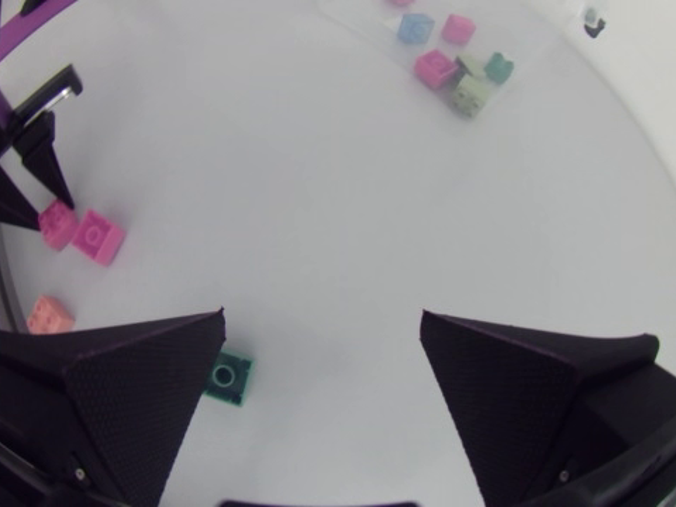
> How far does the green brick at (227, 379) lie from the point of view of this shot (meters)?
Approximately 0.176 meters.
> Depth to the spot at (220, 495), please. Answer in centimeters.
Around 16.8 centimeters.
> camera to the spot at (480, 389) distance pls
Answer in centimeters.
Somewhere near 6.8 centimeters.
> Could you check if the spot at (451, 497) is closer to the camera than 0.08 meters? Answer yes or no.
no
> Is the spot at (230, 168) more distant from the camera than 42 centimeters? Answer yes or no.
no
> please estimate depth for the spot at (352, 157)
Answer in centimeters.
It's 24.8 centimeters away.
